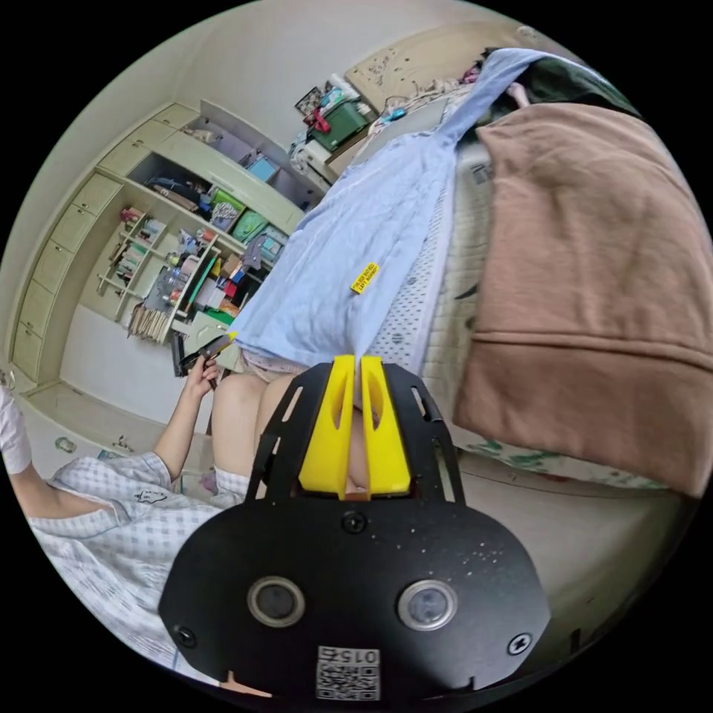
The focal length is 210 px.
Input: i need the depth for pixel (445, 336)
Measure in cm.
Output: 16.7
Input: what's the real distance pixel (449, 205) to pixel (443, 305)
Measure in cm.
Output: 16.5
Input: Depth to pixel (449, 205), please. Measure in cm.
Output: 21.5
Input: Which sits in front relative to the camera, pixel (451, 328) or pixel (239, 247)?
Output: pixel (451, 328)
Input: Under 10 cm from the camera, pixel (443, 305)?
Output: no
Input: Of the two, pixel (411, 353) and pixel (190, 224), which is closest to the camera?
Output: pixel (411, 353)
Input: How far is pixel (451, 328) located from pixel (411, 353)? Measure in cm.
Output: 4.1
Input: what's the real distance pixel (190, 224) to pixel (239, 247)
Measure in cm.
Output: 65.6
